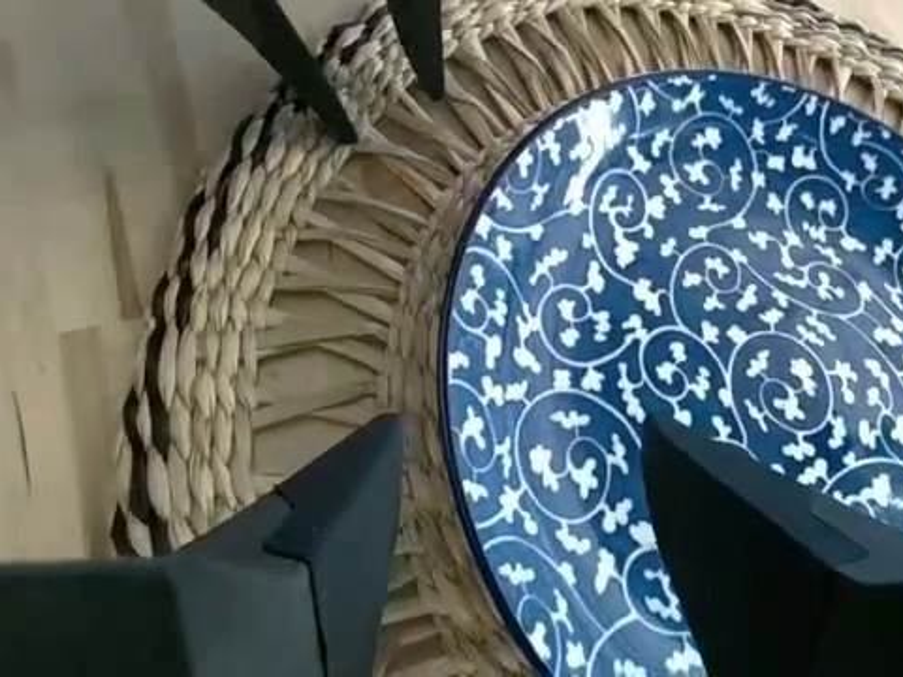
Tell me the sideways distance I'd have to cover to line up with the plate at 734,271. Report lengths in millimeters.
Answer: Looks like 73 mm right.
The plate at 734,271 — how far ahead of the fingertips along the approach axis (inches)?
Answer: About 3.9 in, forward only.
